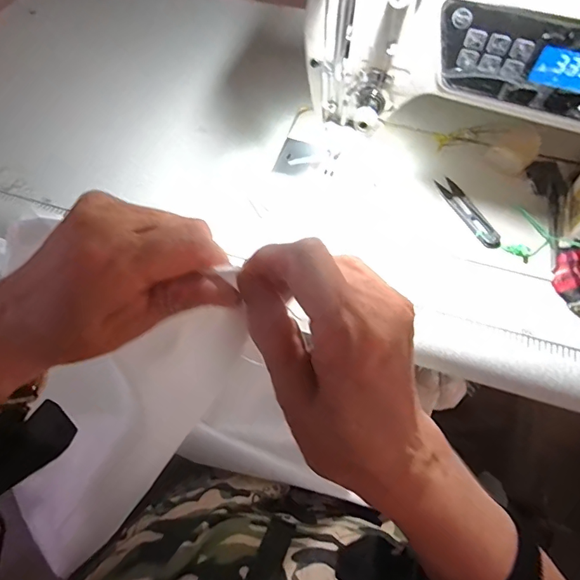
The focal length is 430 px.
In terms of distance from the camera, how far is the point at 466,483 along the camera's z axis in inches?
8.18

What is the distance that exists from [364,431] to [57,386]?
0.24m

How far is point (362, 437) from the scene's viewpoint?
0.580ft

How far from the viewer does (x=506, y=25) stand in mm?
281

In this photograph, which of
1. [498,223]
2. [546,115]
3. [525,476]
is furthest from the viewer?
[525,476]

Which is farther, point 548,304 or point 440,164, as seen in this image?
point 440,164

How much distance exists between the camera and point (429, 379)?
53.9 centimetres

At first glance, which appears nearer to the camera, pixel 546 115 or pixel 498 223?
pixel 546 115

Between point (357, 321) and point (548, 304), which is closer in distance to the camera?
point (357, 321)

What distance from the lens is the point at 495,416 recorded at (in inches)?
35.71

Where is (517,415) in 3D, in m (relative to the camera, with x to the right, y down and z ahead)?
(0.471, 0.261, 0.887)

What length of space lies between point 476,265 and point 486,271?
11 millimetres

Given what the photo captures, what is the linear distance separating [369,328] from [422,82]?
0.858 feet

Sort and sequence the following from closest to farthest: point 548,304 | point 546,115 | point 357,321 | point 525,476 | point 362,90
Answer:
point 357,321 < point 546,115 < point 362,90 < point 548,304 < point 525,476

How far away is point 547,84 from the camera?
0.30m

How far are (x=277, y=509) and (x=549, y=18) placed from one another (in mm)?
464

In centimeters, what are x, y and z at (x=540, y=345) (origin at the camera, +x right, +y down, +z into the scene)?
(22.0, 4.9, 37.5)

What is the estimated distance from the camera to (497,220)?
44.4cm

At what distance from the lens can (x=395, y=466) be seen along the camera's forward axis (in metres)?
0.19

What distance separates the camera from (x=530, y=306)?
15.65 inches

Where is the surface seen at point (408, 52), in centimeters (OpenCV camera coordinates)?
(8.9, -17.7, 32.0)

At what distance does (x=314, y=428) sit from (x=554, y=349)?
0.29 meters

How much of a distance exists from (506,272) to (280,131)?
296 millimetres
